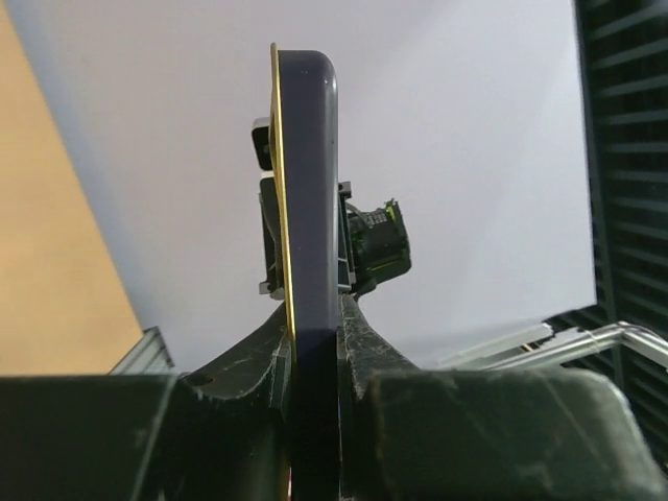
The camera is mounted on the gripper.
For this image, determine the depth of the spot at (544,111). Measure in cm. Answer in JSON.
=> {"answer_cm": 78.3}
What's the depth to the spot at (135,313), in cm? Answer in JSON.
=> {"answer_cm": 76.9}
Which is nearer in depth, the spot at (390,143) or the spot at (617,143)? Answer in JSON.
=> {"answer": "spot at (390,143)"}
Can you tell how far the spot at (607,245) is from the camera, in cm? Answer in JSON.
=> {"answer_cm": 266.3}
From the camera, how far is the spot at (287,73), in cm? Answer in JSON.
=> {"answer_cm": 8.9}
